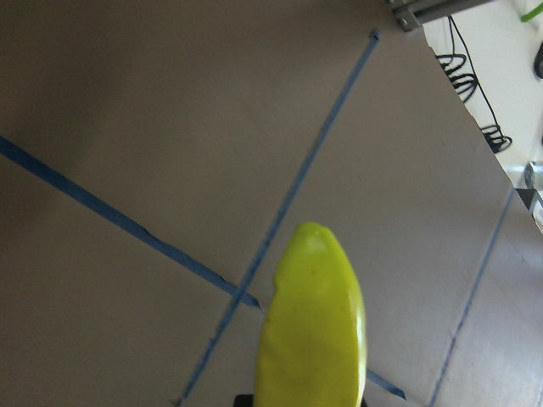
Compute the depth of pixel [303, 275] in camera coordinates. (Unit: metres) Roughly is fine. approximately 0.14 m
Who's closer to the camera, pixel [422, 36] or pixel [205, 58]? pixel [205, 58]
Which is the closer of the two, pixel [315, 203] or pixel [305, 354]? pixel [305, 354]
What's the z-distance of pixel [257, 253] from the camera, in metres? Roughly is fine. approximately 0.39 m
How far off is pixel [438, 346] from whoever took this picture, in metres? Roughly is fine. approximately 0.59 m
